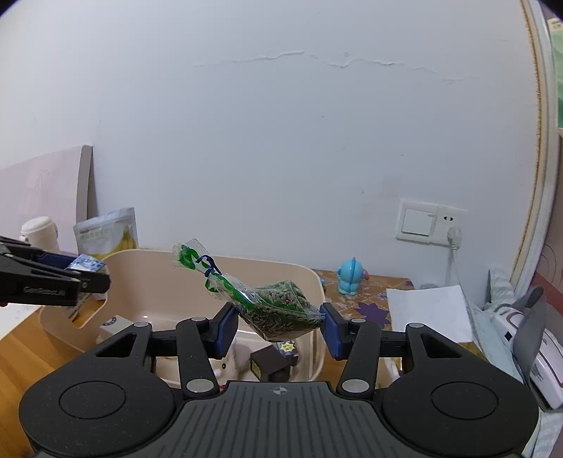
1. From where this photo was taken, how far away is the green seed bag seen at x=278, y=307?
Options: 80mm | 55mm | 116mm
116mm
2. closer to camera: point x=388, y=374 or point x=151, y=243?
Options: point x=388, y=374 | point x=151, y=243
point x=388, y=374
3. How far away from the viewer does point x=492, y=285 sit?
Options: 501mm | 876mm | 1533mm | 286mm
501mm
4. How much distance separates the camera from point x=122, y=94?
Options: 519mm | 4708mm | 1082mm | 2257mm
519mm
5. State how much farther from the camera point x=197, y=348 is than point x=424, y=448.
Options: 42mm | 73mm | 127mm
42mm
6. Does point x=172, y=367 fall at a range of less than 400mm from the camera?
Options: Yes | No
Yes
